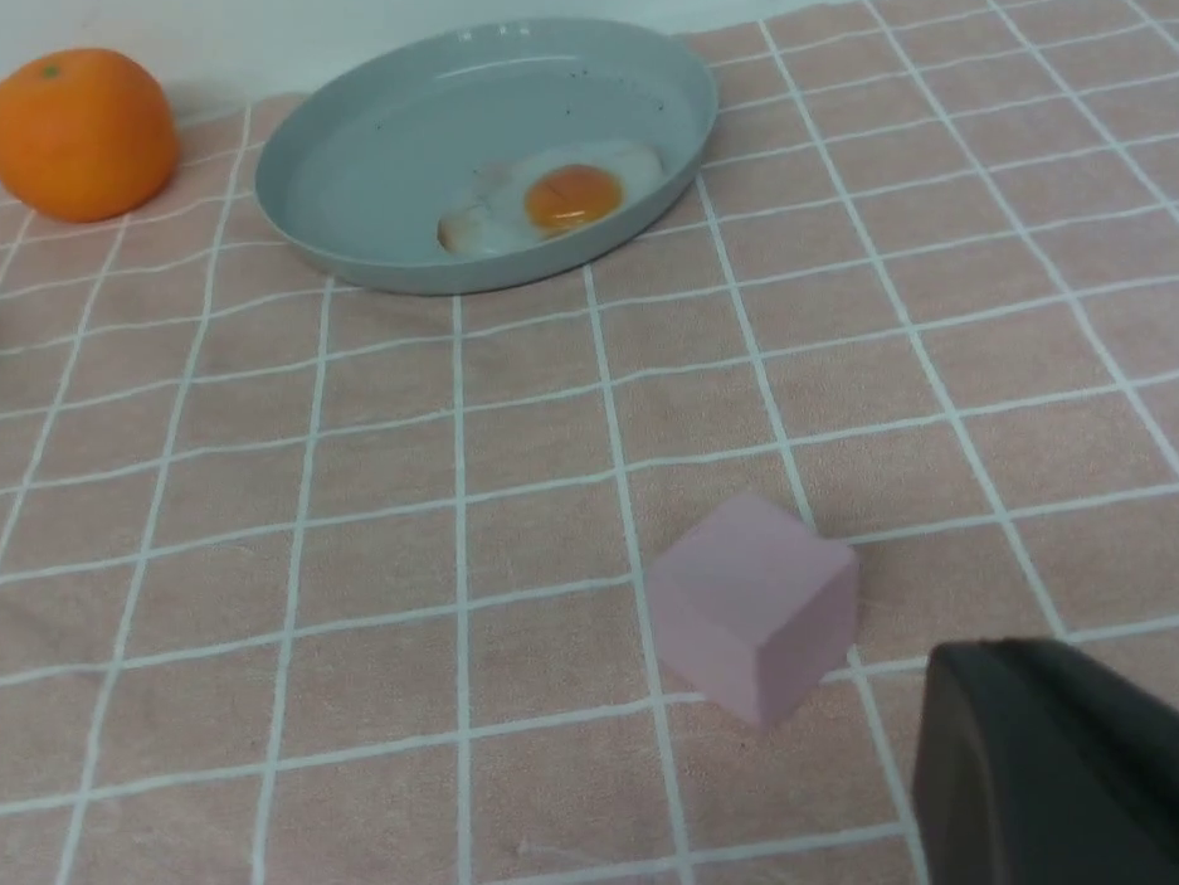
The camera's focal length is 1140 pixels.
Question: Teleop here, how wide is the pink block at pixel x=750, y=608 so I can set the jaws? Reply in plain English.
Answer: I'd estimate 5.1 centimetres.

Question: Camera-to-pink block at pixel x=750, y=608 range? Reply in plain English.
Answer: That's 24.5 centimetres.

